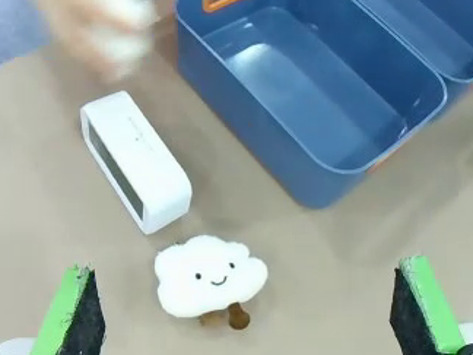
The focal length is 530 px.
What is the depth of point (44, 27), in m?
1.786
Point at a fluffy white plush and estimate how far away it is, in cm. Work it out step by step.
Pixel: (208, 273)
Endpoints: (158, 287), (258, 259)
Size in pixels = √((258 - 158)² + (287 - 259)²) = 104 px
Real size ≈ 9.5 cm
Distance from the camera = focal length × real size / size in pixels = 530 × 9.5 / 104 = 48.4 cm
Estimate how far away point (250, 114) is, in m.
0.529
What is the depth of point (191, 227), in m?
0.522
